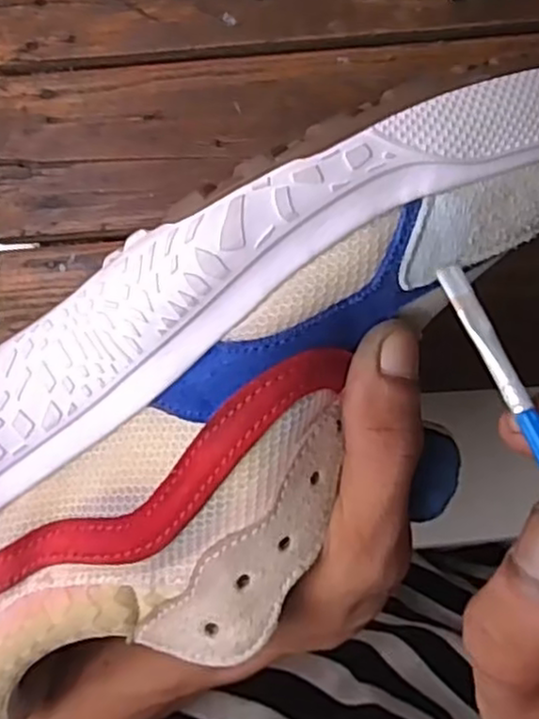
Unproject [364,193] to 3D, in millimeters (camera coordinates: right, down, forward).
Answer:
(23, -42, 168)

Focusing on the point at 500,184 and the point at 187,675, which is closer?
the point at 500,184

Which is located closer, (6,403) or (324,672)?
(6,403)

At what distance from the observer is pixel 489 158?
6.53 inches

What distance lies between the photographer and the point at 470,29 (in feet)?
1.118

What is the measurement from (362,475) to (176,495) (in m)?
0.050

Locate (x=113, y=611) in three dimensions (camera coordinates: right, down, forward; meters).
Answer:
(-0.044, 0.069, 0.213)

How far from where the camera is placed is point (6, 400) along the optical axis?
0.213 m

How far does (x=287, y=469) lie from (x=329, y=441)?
1.5 cm

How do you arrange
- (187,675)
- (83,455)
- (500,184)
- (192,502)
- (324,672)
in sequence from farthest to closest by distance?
(324,672) > (187,675) > (83,455) > (192,502) > (500,184)

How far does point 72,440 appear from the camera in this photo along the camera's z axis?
214mm

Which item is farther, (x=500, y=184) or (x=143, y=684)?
(x=143, y=684)

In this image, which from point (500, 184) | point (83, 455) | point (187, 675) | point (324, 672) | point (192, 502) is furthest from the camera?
point (324, 672)

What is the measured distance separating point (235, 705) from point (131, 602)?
0.114 m

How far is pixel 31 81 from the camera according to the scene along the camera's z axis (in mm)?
363

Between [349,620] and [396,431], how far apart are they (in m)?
0.065

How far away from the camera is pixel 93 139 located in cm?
36.4

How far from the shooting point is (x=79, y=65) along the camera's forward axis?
36.3cm

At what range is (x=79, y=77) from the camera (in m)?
0.361

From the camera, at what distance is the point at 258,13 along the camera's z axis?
347mm

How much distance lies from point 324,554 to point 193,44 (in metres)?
0.270

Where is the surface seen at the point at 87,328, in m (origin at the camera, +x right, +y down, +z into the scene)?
(-0.052, -0.010, 0.200)

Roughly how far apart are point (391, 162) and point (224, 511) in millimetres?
101
